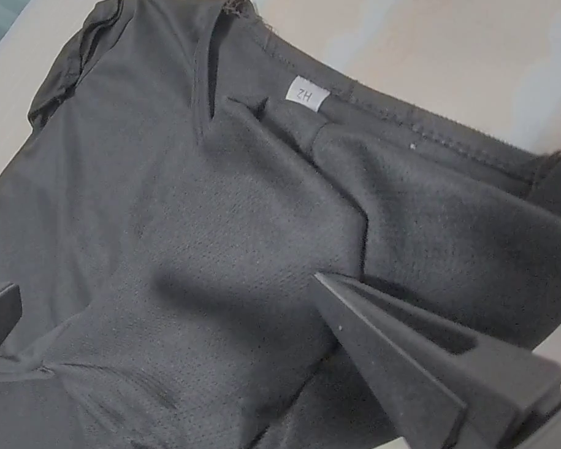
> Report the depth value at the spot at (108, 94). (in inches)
The depth is 8.2 in.
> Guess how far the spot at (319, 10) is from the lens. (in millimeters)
I'd say 142 mm.
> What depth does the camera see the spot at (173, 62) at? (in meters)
Around 0.181 m.
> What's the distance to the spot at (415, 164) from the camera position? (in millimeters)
The camera is 103 mm from the spot at (415, 164).
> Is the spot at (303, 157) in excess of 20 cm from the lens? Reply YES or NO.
NO
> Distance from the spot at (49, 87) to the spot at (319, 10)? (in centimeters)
26.6 cm
